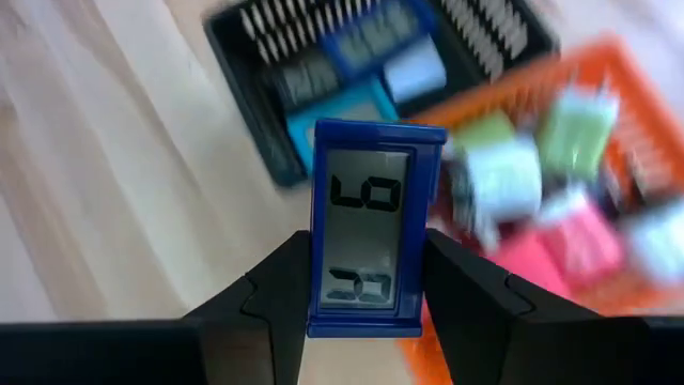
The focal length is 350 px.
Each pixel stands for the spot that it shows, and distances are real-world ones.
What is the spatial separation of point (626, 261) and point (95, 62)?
346mm

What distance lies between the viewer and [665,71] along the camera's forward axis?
214 millimetres

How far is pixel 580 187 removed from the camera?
15.2 cm

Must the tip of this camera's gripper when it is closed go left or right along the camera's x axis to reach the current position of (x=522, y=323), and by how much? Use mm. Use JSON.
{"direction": "right", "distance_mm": 19}

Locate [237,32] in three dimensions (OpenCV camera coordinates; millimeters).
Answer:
(-60, -93, 202)

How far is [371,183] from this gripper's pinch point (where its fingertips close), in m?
0.025

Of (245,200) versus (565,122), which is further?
(245,200)

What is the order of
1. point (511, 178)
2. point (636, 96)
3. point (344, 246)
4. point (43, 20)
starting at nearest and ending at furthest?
point (344, 246) → point (511, 178) → point (636, 96) → point (43, 20)

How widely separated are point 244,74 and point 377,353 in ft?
0.596

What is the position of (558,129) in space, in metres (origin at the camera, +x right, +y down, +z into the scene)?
(0.096, -0.028, 0.153)

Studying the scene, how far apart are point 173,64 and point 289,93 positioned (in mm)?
95

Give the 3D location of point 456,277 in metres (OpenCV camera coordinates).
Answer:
(0.026, 0.019, 0.078)

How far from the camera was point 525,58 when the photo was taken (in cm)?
18.1

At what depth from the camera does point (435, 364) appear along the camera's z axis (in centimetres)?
14.9

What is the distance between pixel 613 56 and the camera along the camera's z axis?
0.161 metres

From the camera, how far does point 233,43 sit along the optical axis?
203mm

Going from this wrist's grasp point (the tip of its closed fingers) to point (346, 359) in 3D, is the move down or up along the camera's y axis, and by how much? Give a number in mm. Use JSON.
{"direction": "down", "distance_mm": 80}

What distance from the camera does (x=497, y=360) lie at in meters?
0.064

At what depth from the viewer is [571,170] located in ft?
0.507

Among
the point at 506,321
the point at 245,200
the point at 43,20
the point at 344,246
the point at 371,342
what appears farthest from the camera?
the point at 43,20

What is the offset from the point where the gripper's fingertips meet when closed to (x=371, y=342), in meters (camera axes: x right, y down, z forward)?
(0.008, 0.070, 0.096)

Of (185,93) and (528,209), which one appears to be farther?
(185,93)

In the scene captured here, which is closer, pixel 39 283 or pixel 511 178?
pixel 511 178

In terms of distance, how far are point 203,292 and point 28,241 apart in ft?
0.437

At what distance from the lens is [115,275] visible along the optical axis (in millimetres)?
227

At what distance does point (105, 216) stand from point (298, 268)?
0.215 m

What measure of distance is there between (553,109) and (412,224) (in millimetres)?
107
